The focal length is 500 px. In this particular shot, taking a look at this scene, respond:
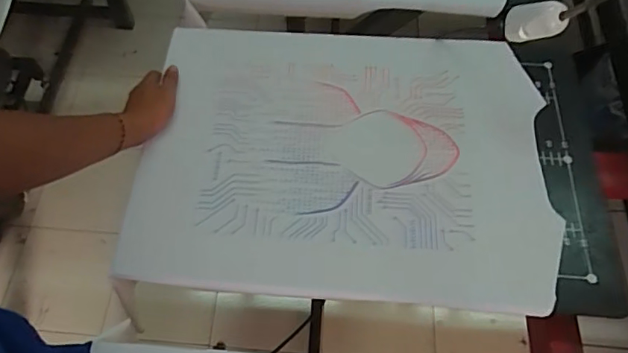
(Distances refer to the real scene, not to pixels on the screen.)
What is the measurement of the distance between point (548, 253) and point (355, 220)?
226 millimetres

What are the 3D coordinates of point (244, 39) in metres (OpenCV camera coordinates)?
(-0.112, -0.219, 0.797)

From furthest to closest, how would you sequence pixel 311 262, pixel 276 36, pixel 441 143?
pixel 276 36 > pixel 441 143 > pixel 311 262

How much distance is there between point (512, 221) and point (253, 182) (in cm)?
32.8

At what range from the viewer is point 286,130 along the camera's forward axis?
70.9cm

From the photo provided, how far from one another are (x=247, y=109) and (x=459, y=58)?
329 mm

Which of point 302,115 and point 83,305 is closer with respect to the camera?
point 302,115

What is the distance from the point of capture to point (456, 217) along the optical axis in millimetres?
644

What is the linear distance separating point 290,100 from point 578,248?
417mm

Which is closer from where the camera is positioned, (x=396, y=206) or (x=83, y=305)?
(x=396, y=206)

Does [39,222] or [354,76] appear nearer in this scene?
[354,76]

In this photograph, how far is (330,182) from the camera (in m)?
0.67

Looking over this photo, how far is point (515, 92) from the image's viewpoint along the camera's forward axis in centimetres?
73.3

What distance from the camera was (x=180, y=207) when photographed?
0.64 meters

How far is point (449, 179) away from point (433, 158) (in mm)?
36

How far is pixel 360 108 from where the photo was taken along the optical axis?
723 millimetres

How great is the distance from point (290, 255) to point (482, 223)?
241mm

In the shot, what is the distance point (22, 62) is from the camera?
166.2 cm

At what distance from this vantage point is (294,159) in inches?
26.99

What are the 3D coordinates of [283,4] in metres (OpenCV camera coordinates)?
(-0.054, -0.292, 0.855)

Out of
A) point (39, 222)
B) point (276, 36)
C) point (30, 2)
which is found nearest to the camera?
point (276, 36)

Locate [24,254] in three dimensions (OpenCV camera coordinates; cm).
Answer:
(-94.8, 25.5, 159.3)

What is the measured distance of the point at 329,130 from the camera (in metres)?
0.71
